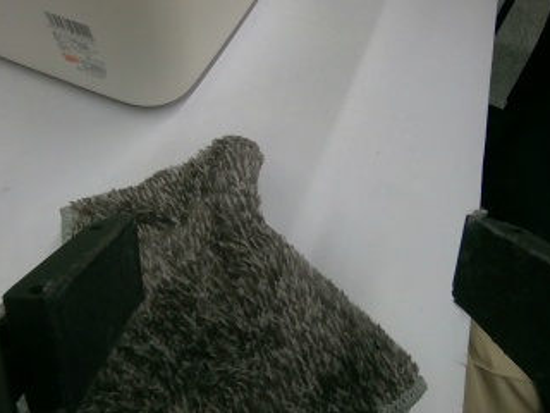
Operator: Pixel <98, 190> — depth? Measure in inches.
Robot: I'd estimate 8.2 inches.
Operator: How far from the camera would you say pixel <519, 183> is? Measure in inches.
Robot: That's 13.0 inches.
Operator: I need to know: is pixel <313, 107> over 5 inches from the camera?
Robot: Yes
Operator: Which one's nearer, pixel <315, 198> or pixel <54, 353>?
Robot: Going with pixel <54, 353>.
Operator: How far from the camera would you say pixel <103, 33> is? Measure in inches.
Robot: Depth: 6.9 inches.
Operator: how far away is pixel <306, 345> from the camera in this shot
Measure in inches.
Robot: Roughly 4.6 inches.
